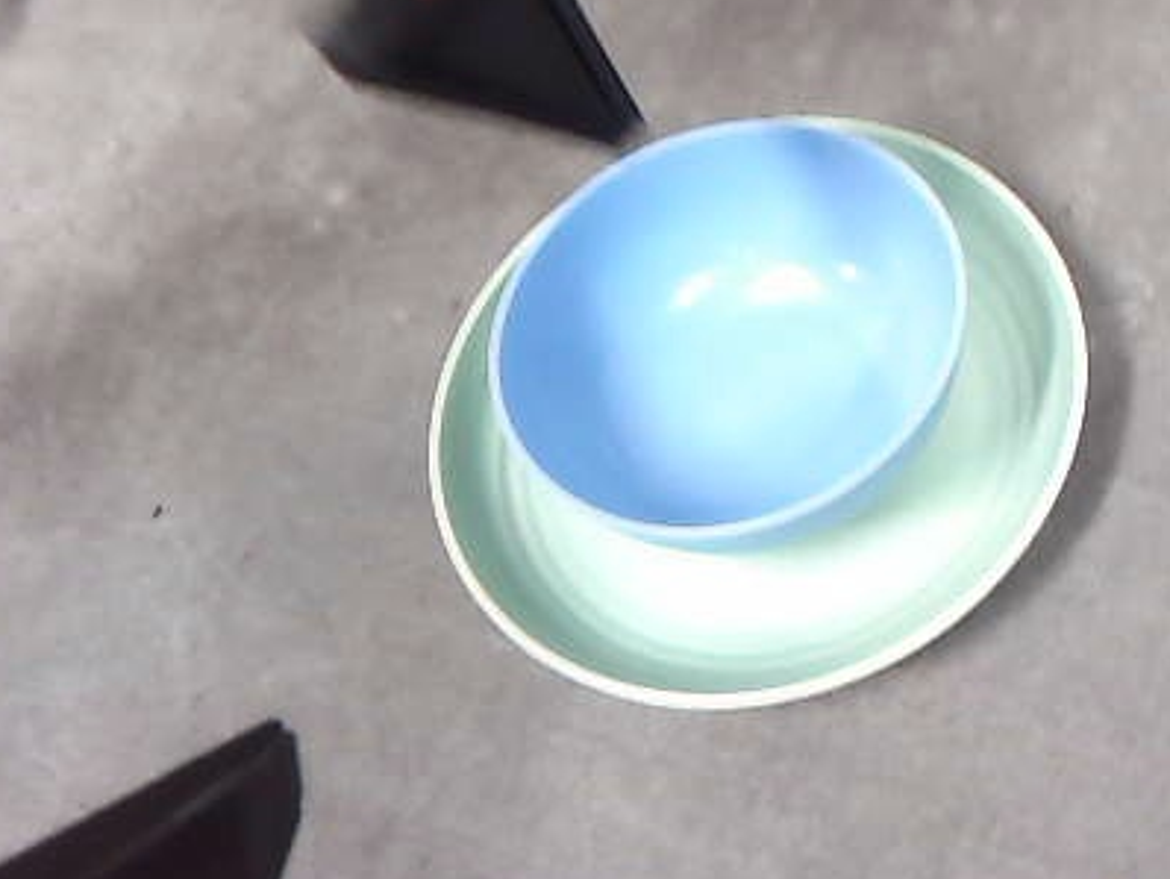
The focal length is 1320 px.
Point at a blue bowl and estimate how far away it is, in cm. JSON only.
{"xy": [733, 321], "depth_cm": 43.4}
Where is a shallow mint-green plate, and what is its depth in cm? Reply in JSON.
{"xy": [659, 624], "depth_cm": 39.1}
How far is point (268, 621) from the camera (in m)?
0.421
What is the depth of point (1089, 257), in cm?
41.7
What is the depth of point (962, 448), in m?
0.396
